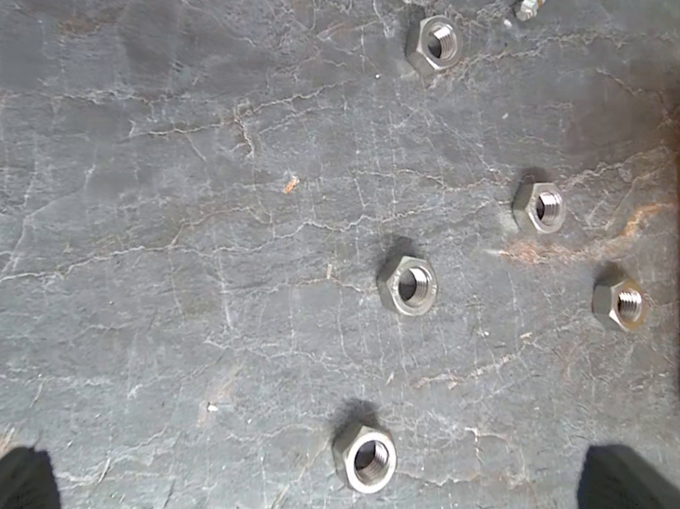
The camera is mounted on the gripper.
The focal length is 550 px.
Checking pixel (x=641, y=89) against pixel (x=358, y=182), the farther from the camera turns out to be pixel (x=641, y=89).
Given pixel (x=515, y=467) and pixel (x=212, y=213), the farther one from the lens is pixel (x=515, y=467).
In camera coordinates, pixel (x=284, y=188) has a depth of 23.6 centimetres.
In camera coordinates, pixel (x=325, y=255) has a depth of 24.4 centimetres.
